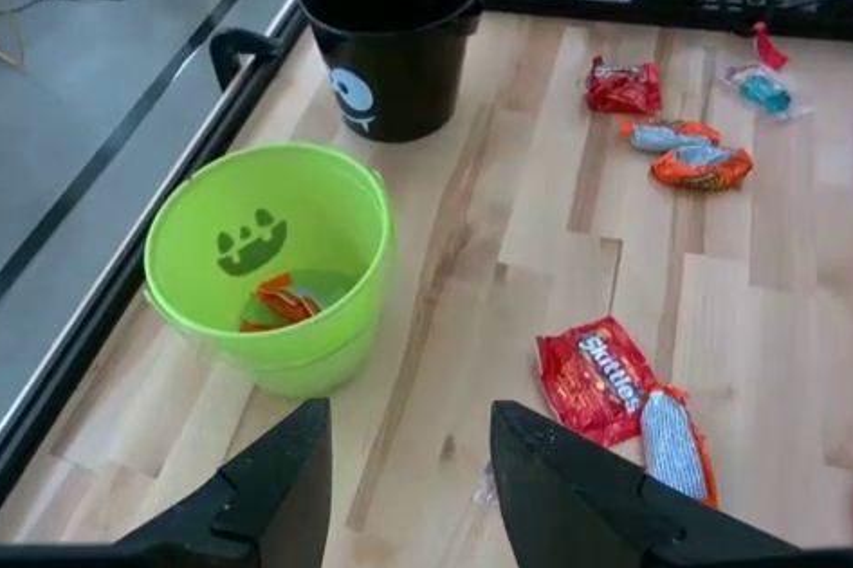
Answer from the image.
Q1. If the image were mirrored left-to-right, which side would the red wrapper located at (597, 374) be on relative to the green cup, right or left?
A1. left

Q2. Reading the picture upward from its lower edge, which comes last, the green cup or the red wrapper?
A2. the green cup

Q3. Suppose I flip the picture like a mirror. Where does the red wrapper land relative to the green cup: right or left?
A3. left

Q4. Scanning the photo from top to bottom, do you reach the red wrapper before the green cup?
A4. no

